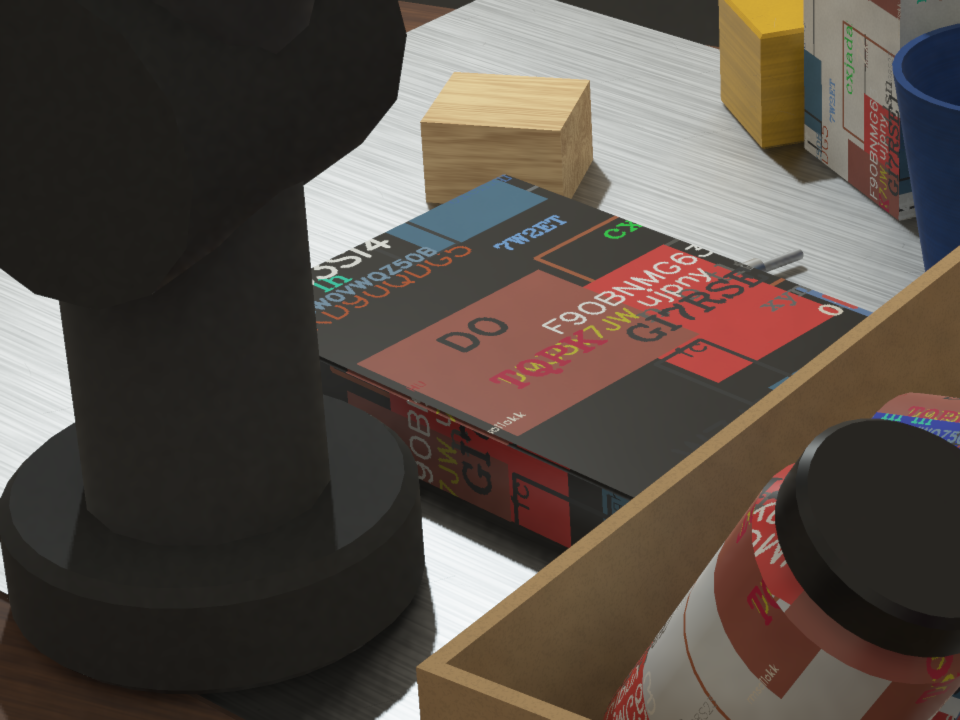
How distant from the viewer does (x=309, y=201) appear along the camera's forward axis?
1159 mm

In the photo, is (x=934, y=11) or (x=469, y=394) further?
(x=934, y=11)

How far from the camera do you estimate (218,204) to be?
2.683 feet

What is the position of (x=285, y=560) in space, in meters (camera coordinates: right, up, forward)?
(-0.054, -0.055, 0.881)

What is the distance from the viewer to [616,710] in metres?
0.784

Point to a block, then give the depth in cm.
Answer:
[506, 133], 113.0 cm

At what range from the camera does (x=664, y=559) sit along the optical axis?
0.833m

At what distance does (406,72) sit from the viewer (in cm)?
125.6

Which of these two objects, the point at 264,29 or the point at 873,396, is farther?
the point at 873,396

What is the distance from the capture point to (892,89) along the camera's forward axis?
1.098 metres

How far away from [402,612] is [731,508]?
0.114 metres

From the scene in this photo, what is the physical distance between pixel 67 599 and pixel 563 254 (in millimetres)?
241

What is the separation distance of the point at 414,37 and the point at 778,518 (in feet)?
1.962

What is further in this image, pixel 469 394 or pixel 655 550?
pixel 469 394

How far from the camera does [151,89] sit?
794 mm

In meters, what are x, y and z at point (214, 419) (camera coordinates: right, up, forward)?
(-0.072, -0.016, 0.871)

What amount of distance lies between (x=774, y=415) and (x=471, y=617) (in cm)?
11.4

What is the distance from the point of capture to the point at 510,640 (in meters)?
0.782
